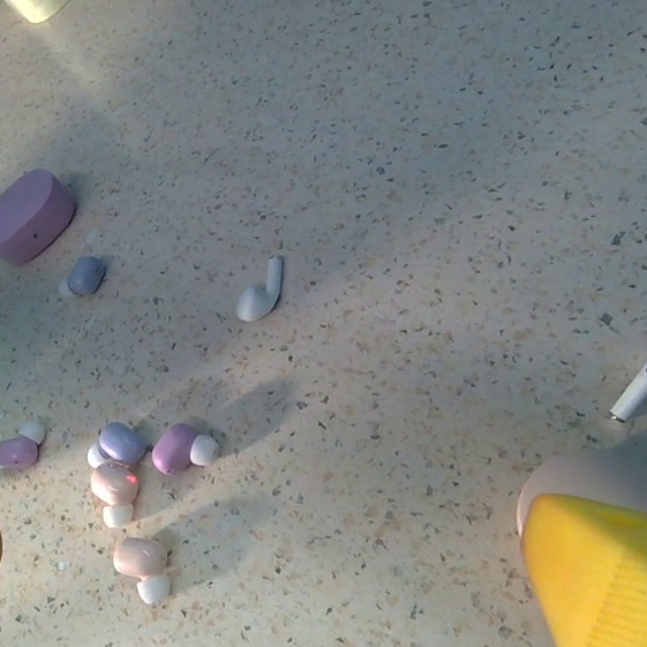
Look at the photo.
Prompt: Would pulling the blue-grey earbud @ x=85, y=276 to the left bring it closer to the centre of the photo?
a. yes b. no
Response: b

Prompt: Suppose you stand behind the camera facing the same way. Which shoulder, left or right, is the blue-grey earbud @ x=85, y=276 farther from?
a. left b. right
Response: b

